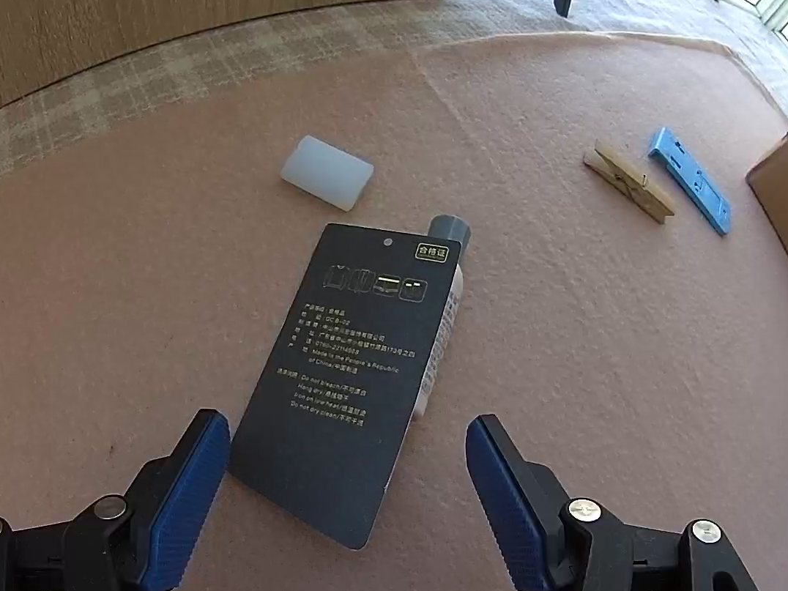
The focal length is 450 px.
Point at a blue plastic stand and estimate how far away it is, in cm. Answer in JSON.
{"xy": [690, 180], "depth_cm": 21.6}
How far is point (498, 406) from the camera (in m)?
0.147
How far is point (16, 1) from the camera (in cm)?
12.0
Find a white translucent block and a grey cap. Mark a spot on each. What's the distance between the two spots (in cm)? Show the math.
White translucent block: at (328, 173), depth ≈ 15.6 cm
Grey cap: at (452, 228), depth ≈ 15.4 cm
Difference in the image plane ≈ 4.8 cm
Depth difference = 15.6 - 15.4 = 0.2 cm
Total distance = sqrt(difference in the image plane^2 + depth difference^2) = sqrt(4.8^2 + 0.2^2) = 4.8 cm
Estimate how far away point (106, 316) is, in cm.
13.4
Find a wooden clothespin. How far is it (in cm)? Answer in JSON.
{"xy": [630, 184], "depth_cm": 19.5}
